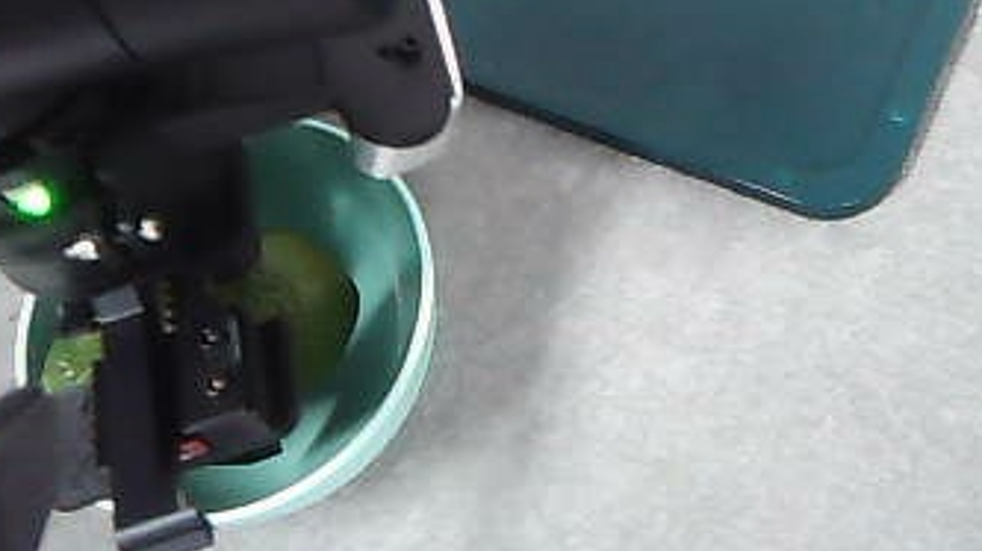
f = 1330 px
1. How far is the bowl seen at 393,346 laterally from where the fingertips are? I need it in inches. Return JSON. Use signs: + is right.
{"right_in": -1.8}
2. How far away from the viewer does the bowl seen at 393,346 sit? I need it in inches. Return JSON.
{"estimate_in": 15.1}
